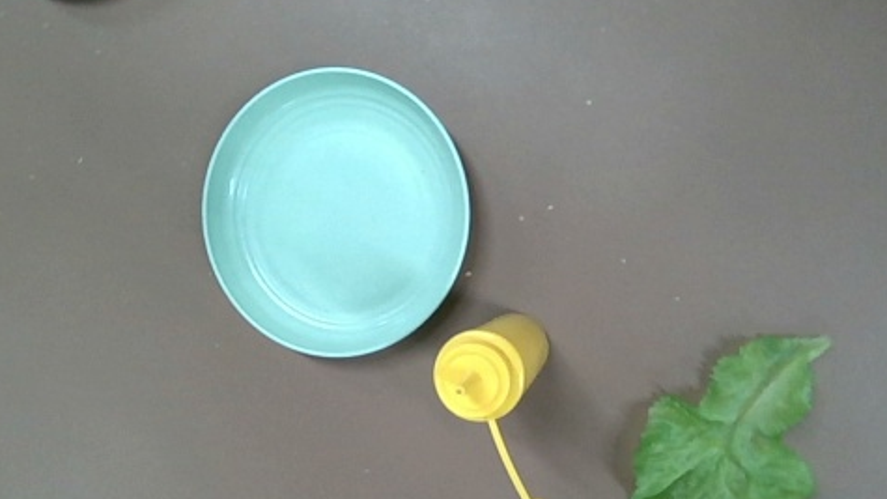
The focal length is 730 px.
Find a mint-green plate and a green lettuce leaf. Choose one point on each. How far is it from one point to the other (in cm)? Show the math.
Mint-green plate: pixel (338, 189), depth ~ 51.9 cm
Green lettuce leaf: pixel (723, 492), depth ~ 47.5 cm
Gap in the image plane ~ 33.3 cm
Depth gap = 51.9 - 47.5 = 4.4 cm
Total distance = sqrt(gap in the image plane**2 + depth gap**2) = sqrt(33.3**2 + 4.4**2) = 33.6 cm
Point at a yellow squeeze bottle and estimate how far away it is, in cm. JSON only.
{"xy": [488, 367], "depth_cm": 35.7}
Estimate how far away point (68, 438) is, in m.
0.61
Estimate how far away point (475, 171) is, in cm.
49.9
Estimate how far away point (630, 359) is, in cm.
48.9
